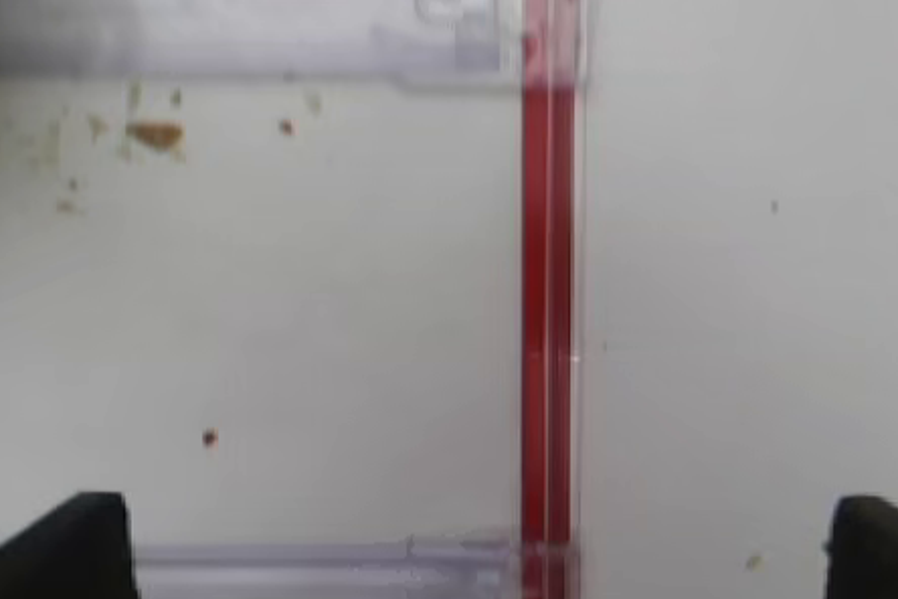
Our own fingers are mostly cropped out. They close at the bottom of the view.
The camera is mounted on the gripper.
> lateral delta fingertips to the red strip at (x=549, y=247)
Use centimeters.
right: 1.4 centimeters
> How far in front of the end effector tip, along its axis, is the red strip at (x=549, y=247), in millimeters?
87 millimeters
